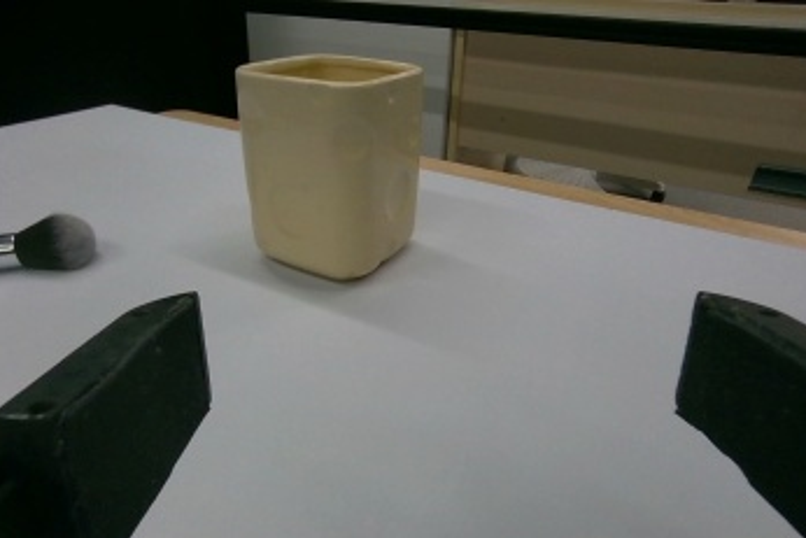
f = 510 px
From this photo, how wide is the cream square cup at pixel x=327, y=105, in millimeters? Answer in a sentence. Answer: The width of the cream square cup at pixel x=327, y=105 is 96 millimeters.
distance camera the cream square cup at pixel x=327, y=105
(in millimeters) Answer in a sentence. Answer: The cream square cup at pixel x=327, y=105 appears at a camera distance of 232 millimeters.
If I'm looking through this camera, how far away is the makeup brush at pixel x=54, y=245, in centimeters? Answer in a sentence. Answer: From where the picture was taken, the makeup brush at pixel x=54, y=245 is about 28.3 centimeters away.
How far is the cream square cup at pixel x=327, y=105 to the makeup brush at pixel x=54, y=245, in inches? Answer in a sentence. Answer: The 3D distance between the cream square cup at pixel x=327, y=105 and the makeup brush at pixel x=54, y=245 comes to 7.1 inches.
